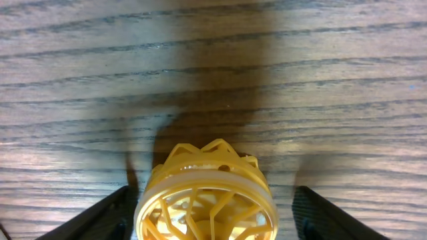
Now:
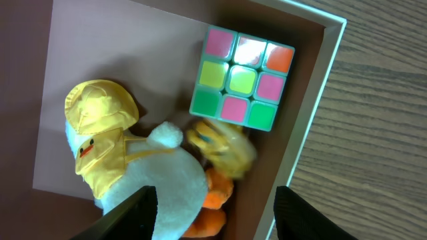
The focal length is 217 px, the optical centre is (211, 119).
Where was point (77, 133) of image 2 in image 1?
out of view
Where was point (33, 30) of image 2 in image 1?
out of view
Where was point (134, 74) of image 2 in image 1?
out of view
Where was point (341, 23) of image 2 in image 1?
out of view
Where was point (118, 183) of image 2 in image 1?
out of view
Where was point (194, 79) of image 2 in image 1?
out of view
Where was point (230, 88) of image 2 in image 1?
out of view
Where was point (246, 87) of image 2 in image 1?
out of view
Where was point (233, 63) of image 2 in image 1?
out of view
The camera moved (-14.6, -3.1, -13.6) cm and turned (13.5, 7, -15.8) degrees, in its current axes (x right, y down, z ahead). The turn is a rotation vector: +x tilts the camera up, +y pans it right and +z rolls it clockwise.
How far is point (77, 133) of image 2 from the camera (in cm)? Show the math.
In image 1: out of view, so can't triangulate
Depth by eye ≈ 15.7 cm
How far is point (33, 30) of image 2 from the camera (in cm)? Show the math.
In image 1: out of view, so can't triangulate
Depth by eye ≈ 16.1 cm
